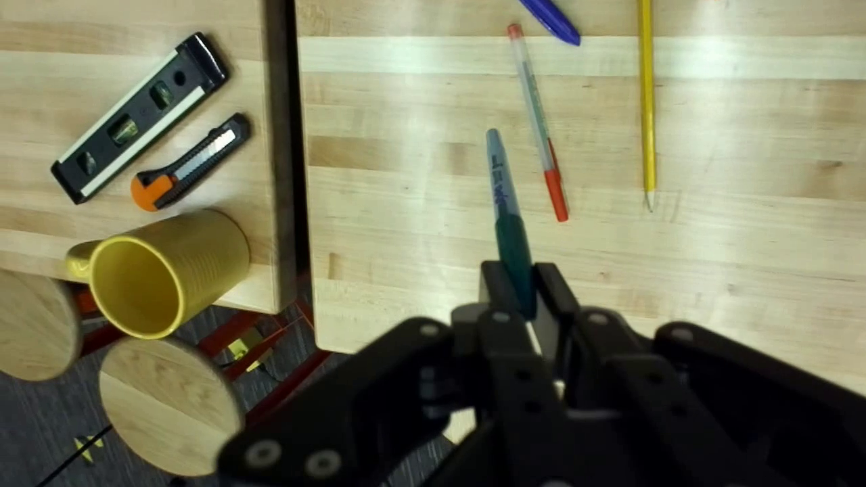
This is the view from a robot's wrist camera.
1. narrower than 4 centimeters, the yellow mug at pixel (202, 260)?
Nope
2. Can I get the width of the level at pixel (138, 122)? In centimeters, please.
4.3
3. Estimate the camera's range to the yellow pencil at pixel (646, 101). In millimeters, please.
349
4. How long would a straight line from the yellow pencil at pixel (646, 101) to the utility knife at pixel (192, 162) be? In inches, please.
14.8
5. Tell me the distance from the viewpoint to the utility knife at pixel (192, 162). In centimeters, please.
44.1
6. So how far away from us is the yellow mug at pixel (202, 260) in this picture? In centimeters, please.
40.5
